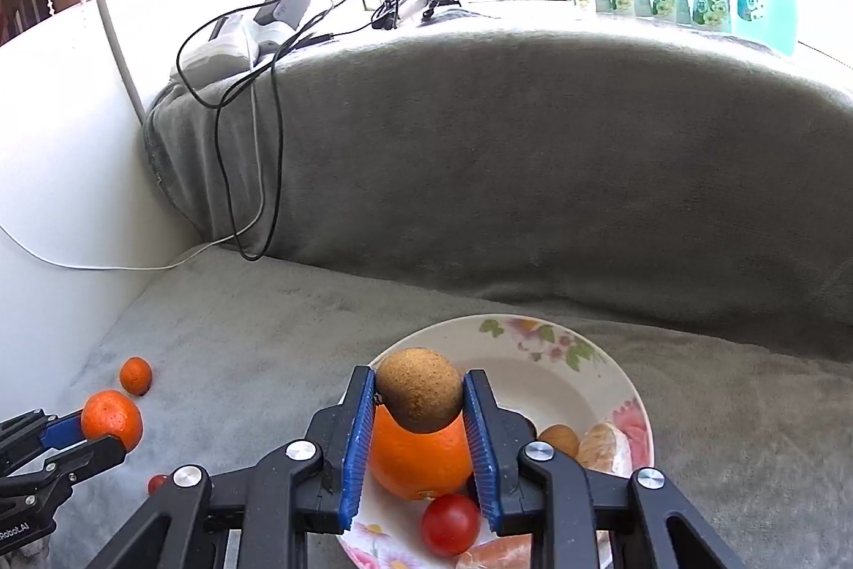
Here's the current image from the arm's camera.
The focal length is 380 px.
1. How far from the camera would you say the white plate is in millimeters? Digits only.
218
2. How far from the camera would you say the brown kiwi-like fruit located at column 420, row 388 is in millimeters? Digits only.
109
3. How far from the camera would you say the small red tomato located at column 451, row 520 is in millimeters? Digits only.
154
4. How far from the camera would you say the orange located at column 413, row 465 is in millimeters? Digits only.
155
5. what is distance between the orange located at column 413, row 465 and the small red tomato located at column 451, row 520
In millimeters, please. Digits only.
36
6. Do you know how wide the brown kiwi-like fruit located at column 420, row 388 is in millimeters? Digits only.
24
